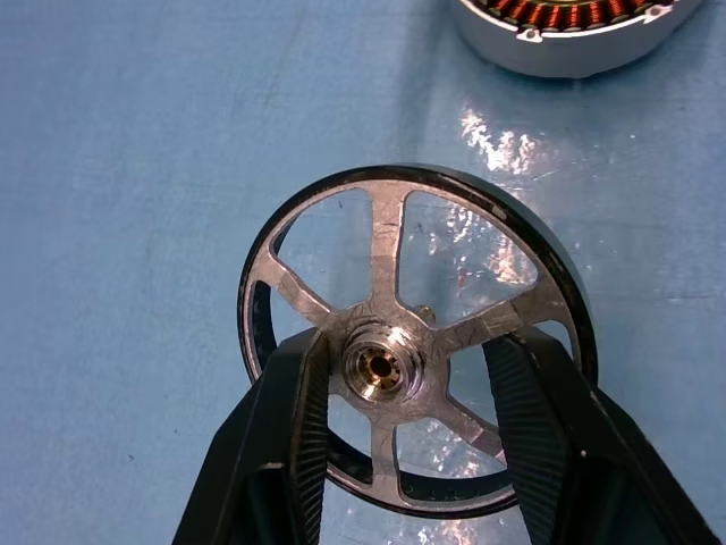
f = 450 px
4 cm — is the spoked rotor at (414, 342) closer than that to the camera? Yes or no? no
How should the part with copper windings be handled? Gently, without scraping the windings
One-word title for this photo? Wheel
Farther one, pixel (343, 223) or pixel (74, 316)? pixel (74, 316)
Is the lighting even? No, there are bright reflections
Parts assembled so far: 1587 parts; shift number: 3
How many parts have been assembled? 1587 parts
